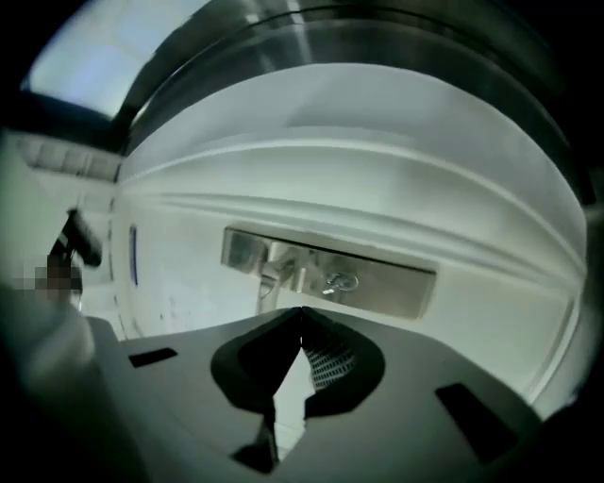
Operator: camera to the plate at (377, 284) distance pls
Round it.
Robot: 6 inches.
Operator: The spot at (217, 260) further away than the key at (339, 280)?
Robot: Yes.
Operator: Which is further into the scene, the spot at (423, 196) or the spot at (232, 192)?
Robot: The spot at (232, 192).
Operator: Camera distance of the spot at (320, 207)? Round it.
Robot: 6 inches.
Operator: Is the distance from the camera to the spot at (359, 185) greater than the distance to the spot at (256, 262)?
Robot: No.
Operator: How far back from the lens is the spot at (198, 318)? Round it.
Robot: 10 inches.
